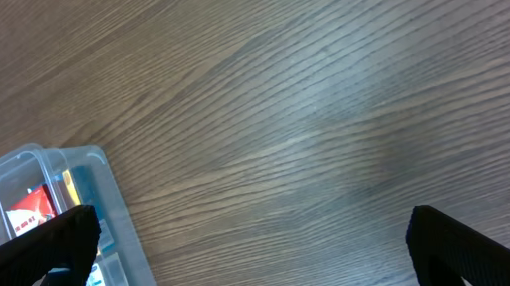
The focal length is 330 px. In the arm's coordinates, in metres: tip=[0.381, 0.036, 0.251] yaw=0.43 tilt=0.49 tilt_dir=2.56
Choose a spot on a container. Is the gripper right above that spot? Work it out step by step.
Container: pixel (23, 162)
Spot straight below the gripper: (317, 134)
Gap right in the picture ≈ -0.336 m
Gap up in the picture ≈ -0.040 m
Picture right, in the arm's axes = (cos(yaw), sin(yaw)) = (cos(0.43), sin(0.43)) = (0.909, 0.417)
Picture up, in the arm's axes = (-sin(yaw), cos(yaw)) = (-0.417, 0.909)
Move = gap right × picture right + gap up × picture up = -0.336 × (0.909, 0.417) + (-0.040) × (-0.417, 0.909) = (-0.289, -0.176) m
New position = tip + move = (0.381, 0.036) + (-0.289, -0.176) = (0.092, -0.140) m
Distance to move = √((-0.289)² + (-0.176)²) = 0.338 m
Lined up (within 0.02 m)? 0.338 ≥ 0.02, so no
